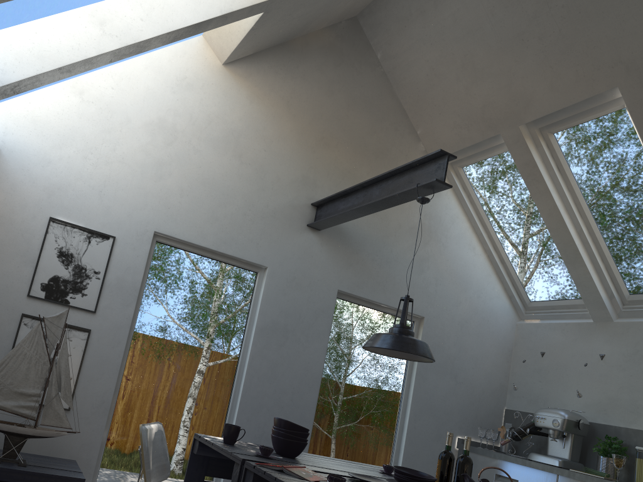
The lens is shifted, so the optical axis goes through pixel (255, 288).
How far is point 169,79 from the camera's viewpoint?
4.32m

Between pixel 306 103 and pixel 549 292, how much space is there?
116 inches

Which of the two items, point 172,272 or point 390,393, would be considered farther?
point 390,393

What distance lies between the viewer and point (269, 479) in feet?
7.94

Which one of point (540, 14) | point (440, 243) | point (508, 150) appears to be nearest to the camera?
point (540, 14)

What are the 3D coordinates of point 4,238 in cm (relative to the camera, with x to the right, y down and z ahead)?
(-170, -34, 375)

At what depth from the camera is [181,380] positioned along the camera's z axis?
4.27 metres

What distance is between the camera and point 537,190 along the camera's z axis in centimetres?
463

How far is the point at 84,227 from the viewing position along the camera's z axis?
3.96 meters

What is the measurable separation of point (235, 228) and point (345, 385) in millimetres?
1691

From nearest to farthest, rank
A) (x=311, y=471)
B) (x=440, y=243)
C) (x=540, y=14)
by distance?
(x=311, y=471), (x=540, y=14), (x=440, y=243)

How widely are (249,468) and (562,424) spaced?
319cm

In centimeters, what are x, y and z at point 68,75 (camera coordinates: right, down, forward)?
(-106, -123, 317)

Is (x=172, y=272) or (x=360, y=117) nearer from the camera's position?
(x=172, y=272)

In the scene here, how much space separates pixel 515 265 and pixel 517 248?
22 centimetres

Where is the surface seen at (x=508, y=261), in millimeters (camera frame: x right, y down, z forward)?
(2560, -265, 5502)

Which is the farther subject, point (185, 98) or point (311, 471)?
point (185, 98)

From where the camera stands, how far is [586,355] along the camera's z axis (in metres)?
4.88

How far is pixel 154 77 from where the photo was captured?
14.0ft

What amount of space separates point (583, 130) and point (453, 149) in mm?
1092

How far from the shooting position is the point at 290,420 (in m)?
4.52

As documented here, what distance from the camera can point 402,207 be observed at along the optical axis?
16.9ft

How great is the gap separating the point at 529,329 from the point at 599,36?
111 inches
